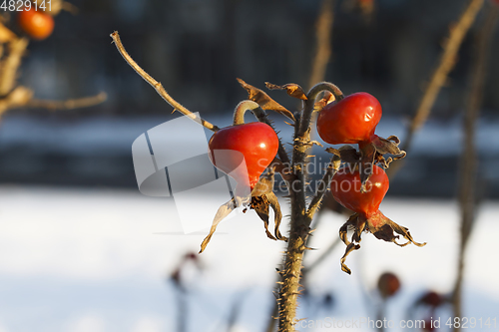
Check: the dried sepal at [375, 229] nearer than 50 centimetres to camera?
yes
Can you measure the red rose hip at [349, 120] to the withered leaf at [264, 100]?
That's roughly 2.7 centimetres.
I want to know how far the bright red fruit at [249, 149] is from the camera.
Around 18.7 centimetres.
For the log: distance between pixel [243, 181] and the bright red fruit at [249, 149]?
Approximately 1.3 centimetres.
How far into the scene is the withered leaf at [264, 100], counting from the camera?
Close to 19.3 centimetres.
